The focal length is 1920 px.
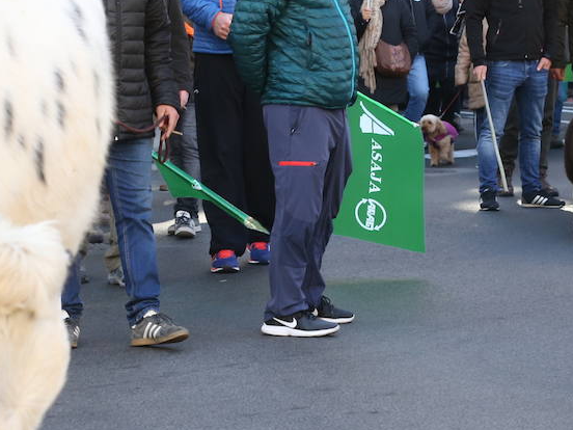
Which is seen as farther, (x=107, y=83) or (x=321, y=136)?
(x=321, y=136)

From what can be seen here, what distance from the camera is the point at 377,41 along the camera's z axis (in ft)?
64.9

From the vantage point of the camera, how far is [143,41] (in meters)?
10.2

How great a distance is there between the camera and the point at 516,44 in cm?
1632

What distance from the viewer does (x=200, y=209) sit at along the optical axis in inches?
617

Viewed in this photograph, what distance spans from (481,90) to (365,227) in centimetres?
638

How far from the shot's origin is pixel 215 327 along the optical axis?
411 inches

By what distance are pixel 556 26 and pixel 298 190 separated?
7.15 m

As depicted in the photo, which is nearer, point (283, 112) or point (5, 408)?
point (5, 408)

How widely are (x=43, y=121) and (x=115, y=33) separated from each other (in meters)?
4.64

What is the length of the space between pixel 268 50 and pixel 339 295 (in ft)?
6.90

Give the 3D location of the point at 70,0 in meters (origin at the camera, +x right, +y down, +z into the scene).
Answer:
(-0.71, -0.71, 6.36)

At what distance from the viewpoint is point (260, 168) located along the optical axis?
12.5 m

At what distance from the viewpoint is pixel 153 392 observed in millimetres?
8707

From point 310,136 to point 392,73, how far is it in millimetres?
10050

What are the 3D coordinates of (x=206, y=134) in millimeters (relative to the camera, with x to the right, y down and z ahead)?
(-526, -526, 12571)

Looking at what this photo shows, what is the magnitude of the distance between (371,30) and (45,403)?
52.7ft

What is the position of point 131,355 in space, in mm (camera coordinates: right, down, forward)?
(-780, 707, 9648)

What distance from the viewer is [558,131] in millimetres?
24482

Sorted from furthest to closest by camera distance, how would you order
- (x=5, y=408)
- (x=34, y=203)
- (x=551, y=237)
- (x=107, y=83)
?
(x=551, y=237), (x=107, y=83), (x=34, y=203), (x=5, y=408)

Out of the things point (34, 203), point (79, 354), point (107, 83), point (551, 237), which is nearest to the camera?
point (34, 203)

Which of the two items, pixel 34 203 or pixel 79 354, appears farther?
pixel 79 354

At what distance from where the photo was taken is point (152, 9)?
1018 cm
